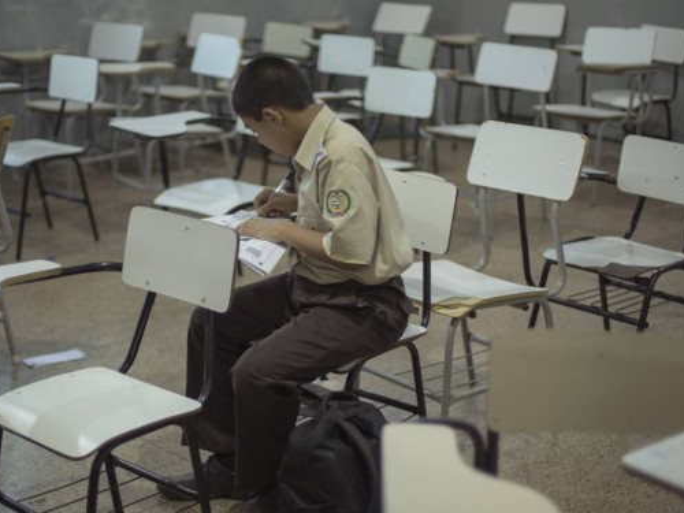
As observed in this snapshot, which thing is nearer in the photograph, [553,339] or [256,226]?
[553,339]

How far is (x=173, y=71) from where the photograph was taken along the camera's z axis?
22.0 feet

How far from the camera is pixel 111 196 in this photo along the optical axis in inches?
230

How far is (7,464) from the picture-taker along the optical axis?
2.90 m

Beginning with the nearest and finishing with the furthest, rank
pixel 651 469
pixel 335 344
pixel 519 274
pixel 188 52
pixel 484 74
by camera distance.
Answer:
1. pixel 651 469
2. pixel 335 344
3. pixel 519 274
4. pixel 484 74
5. pixel 188 52

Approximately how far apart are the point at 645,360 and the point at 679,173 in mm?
1906

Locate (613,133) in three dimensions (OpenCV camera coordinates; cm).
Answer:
(187, -85, 724)

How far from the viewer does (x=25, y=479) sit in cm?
282

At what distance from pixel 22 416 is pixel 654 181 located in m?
2.36

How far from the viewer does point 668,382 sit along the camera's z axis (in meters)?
1.86

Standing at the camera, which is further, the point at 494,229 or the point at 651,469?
the point at 494,229

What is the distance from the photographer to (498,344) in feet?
5.95

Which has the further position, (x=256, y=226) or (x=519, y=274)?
(x=519, y=274)

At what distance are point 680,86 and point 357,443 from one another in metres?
5.18

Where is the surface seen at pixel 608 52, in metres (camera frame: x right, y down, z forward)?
(1.62, -1.24, 6.40)

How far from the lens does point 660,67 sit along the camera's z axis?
6.75 meters

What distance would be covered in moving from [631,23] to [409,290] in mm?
4749

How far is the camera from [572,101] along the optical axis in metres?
7.41

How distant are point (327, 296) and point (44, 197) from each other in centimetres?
297

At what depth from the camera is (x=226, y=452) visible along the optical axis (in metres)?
2.70

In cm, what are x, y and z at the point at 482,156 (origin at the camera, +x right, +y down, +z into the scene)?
(48, -34, 359)

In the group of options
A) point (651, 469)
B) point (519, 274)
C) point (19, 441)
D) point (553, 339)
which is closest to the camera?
point (651, 469)

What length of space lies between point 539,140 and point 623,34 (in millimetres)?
3217
